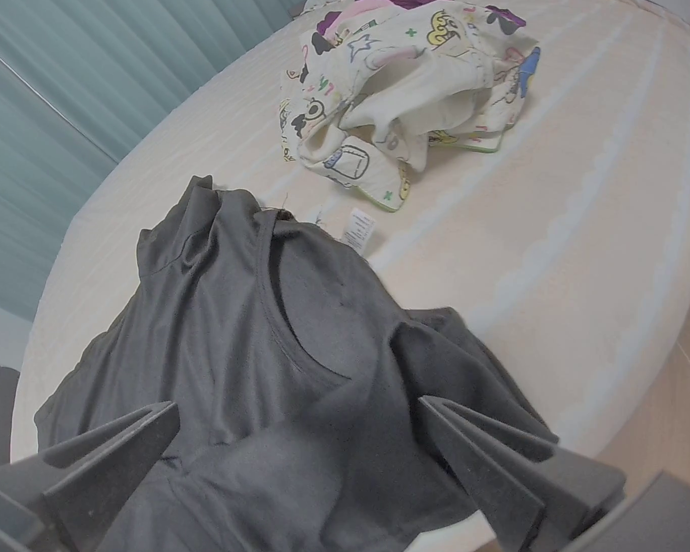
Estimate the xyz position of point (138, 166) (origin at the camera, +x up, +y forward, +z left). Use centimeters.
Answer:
(35.2, 61.6, 62.9)

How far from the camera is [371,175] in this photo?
0.593 feet

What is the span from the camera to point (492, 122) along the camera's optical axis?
19.1cm

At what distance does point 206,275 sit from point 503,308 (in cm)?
23.9

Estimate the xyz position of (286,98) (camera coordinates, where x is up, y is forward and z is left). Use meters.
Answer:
(0.247, 0.314, 0.072)

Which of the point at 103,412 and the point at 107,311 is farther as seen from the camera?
the point at 107,311

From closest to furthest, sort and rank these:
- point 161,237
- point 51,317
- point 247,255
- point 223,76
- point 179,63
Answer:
point 247,255 → point 161,237 → point 51,317 → point 223,76 → point 179,63

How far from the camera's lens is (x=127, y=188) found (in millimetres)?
549

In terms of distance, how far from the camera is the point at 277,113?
366 millimetres

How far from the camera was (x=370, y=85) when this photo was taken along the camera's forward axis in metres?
0.17

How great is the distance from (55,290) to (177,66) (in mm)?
1251

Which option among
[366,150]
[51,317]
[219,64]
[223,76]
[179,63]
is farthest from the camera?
[219,64]

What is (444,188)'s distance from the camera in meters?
0.20

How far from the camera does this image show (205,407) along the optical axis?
160mm

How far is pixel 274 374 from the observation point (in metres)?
0.16

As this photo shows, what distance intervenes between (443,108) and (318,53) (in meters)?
0.15

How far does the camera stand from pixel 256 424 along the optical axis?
14.4cm

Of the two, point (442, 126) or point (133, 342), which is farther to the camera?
point (133, 342)

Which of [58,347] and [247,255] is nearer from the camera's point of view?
[247,255]

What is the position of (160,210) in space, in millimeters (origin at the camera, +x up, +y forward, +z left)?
(115, 365, 310)

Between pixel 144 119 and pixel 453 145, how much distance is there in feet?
5.22

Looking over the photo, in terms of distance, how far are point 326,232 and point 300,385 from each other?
11.9 cm

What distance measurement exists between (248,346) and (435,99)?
0.20 metres
